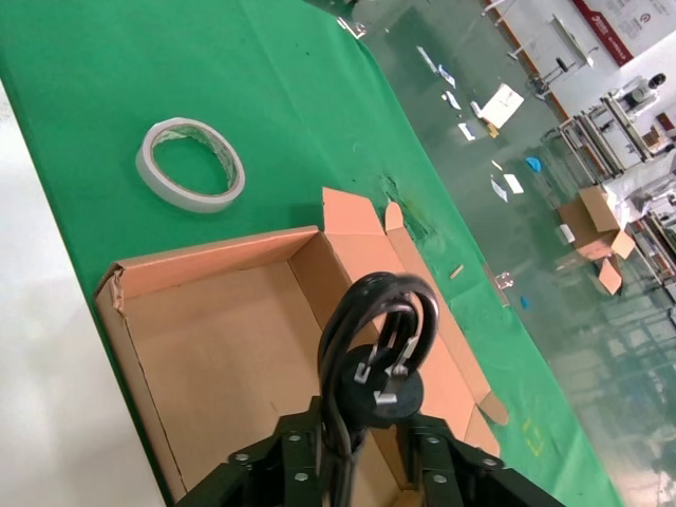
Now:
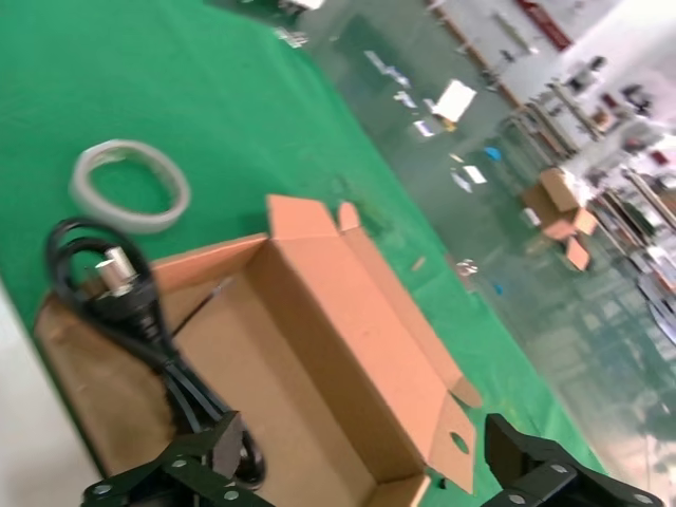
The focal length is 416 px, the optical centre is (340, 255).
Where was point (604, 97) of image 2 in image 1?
[660, 117]
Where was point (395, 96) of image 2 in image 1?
[443, 96]
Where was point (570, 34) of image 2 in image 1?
[633, 48]
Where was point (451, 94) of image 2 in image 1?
[499, 99]
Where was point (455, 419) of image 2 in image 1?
[481, 434]
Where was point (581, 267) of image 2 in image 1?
[612, 291]
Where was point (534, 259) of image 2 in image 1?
[564, 276]
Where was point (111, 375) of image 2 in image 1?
[160, 350]
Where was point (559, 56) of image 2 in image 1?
[618, 70]
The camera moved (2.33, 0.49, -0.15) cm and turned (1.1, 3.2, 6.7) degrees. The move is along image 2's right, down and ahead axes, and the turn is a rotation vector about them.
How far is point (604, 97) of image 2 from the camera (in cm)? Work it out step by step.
In image 1: (660, 117)
Lens distortion: small
Corrected for the turn = (660, 117) rotated by (-1.1, -3.2, -6.7) degrees = (606, 98)
Parallax in x = 606 − 604 = 2 px, too small to triangulate
Depth by eye ≈ 590.7 cm
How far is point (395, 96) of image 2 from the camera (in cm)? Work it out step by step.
In image 1: (443, 96)
Lens distortion: small
Corrected for the turn = (443, 96) rotated by (-1.1, -3.2, -6.7) degrees = (400, 97)
Parallax in x = 400 − 395 = 5 px, too small to triangulate
Depth by eye ≈ 365.7 cm
